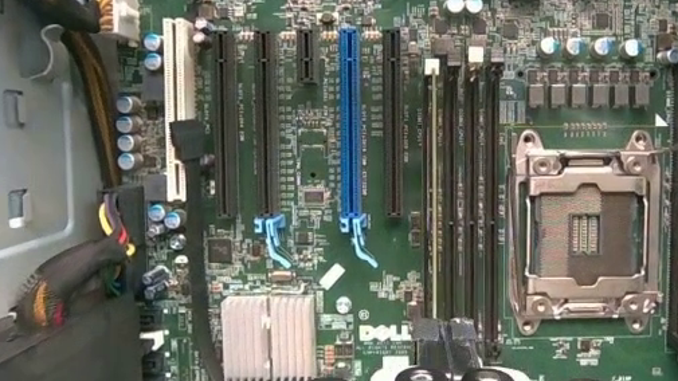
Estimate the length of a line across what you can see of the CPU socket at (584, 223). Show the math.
Physical size ≈ 8.4 cm
Endpoints: (584, 150), (584, 318)
Apparent size = 318 - 150 = 168 px
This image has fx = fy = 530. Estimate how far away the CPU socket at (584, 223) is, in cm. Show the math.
Distance = focal length × physical size / apparent size = 530 × 8.4 / 168 = 26.5 cm
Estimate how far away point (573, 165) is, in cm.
26.1
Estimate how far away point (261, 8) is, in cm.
25.9
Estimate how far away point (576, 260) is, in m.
0.26
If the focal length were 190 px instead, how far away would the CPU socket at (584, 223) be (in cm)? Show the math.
Distance = focal length × physical size / apparent size = 190 × 8.4 / 168 = 9.5 cm
